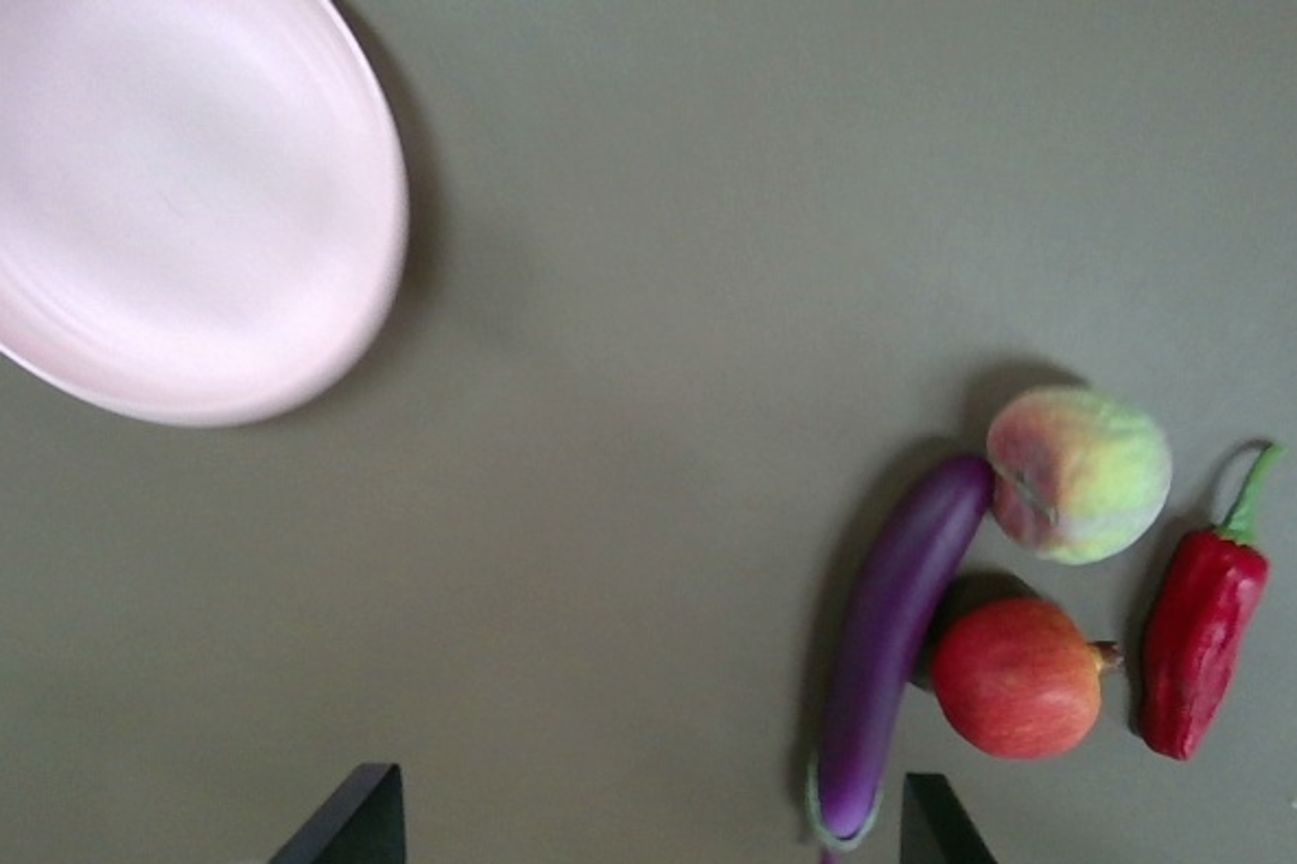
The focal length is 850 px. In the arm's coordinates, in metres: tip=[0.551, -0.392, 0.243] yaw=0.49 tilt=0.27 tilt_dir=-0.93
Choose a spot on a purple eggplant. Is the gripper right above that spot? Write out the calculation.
Purple eggplant: pixel (910, 565)
Where the gripper would land: (659, 444)
Error right in the image ≈ 0.112 m
Error up in the image ≈ -0.049 m
Image right, in the arm's axes = (cos(yaw), sin(yaw)) = (cos(0.49), sin(0.49)) = (0.882, 0.471)
Image up, in the arm's axes = (-sin(yaw), cos(yaw)) = (-0.471, 0.882)
Move = error right × image right + error up × image up = 0.112 × (0.882, 0.471) + (-0.049) × (-0.471, 0.882) = (0.122, 0.010) m
Goal = tip + move = (0.551, -0.392) + (0.122, 0.010) = (0.673, -0.382) m
Length of the move = √(0.122² + 0.010²) = 0.122 m
Lined up (within 0.02 m)? 0.122 ≥ 0.02, so no
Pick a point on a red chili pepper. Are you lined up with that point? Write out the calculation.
Red chili pepper: pixel (1217, 576)
Where the gripper would land: (659, 444)
Error right in the image ≈ 0.260 m
Error up in the image ≈ -0.063 m
Image right, in the arm's axes = (cos(yaw), sin(yaw)) = (cos(0.49), sin(0.49)) = (0.882, 0.471)
Image up, in the arm's axes = (-sin(yaw), cos(yaw)) = (-0.471, 0.882)
Move = error right × image right + error up × image up = 0.260 × (0.882, 0.471) + (-0.063) × (-0.471, 0.882) = (0.259, 0.067) m
Goal = tip + move = (0.551, -0.392) + (0.259, 0.067) = (0.810, -0.325) m
Length of the move = √(0.259² + 0.067²) = 0.268 m
Lined up (within 0.02 m)? 0.268 ≥ 0.02, so no
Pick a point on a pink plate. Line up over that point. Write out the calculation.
Pink plate: pixel (206, 193)
Where the gripper would land: (659, 444)
Error right in the image ≈ -0.179 m
Error up in the image ≈ 0.116 m
Image right, in the arm's axes = (cos(yaw), sin(yaw)) = (cos(0.49), sin(0.49)) = (0.882, 0.471)
Image up, in the arm's axes = (-sin(yaw), cos(yaw)) = (-0.471, 0.882)
Move = error right × image right + error up × image up = -0.179 × (0.882, 0.471) + 0.116 × (-0.471, 0.882) = (-0.213, 0.018) m
Goal = tip + move = (0.551, -0.392) + (-0.213, 0.018) = (0.338, -0.374) m
Length of the move = √((-0.213)² + 0.018²) = 0.214 m
Lined up before moving (within 0.02 m)? 0.214 ≥ 0.02, so no
